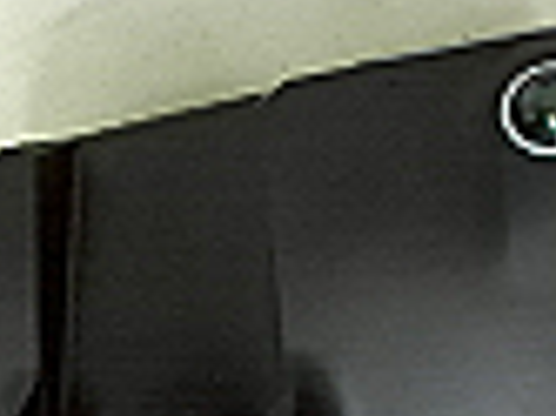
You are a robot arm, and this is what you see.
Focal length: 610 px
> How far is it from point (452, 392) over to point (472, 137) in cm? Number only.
14.7
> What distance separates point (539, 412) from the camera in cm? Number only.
33.9
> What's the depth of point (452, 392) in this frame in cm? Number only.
34.9
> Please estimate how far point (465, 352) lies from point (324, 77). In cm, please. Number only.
18.7
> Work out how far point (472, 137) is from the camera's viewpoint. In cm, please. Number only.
36.0
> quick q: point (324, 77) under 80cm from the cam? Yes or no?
yes
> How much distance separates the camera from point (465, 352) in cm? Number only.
35.0
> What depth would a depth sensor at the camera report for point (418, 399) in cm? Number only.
35.1
